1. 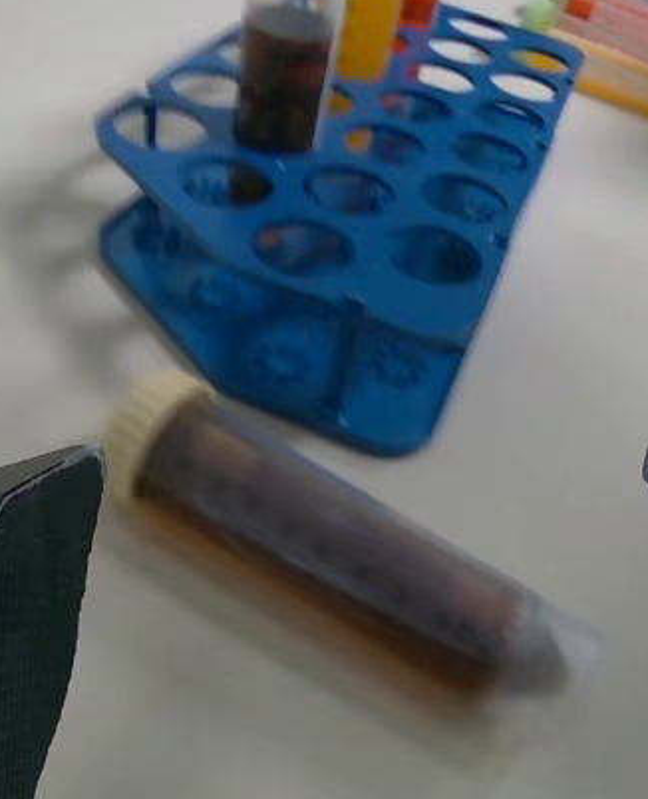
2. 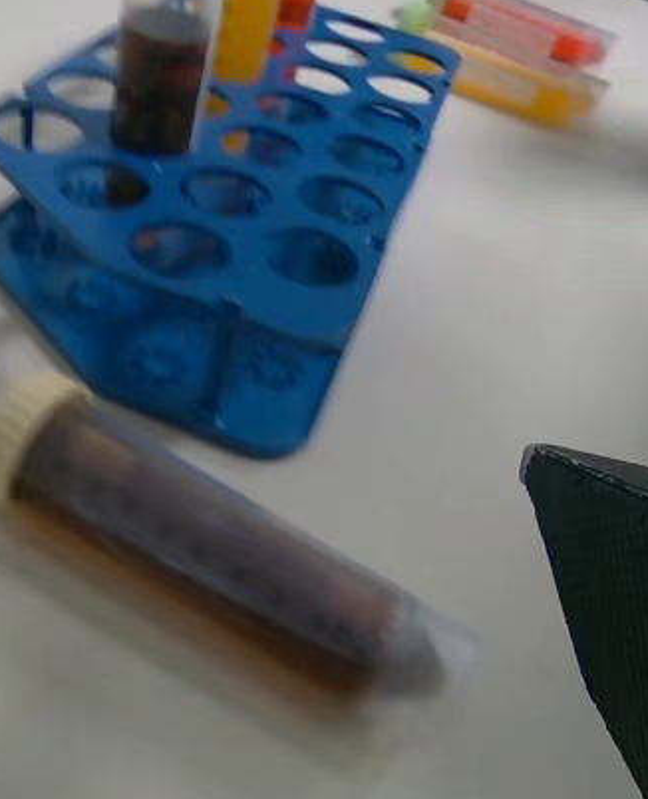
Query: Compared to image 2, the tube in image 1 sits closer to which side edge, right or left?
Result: Right.
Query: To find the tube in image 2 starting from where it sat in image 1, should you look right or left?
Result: Left.
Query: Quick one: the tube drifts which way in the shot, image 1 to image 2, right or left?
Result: Left.
